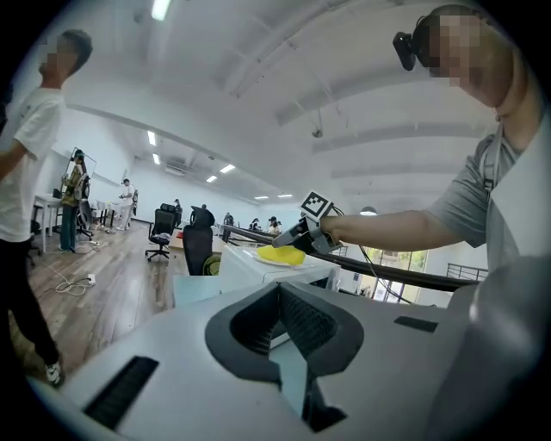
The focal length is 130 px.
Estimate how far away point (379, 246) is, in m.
0.269
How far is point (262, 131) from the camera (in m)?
2.503
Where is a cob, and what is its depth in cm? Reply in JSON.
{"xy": [281, 254], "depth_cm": 35.7}
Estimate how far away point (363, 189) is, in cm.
447.1
